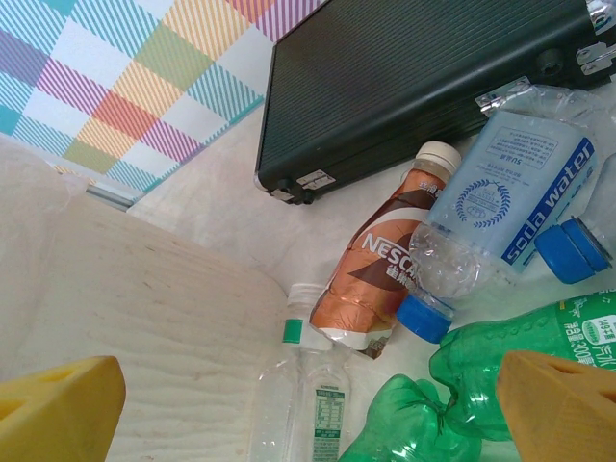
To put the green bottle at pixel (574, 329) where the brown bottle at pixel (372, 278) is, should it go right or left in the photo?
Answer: left
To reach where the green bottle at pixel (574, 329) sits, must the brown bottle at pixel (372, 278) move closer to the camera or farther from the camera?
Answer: closer
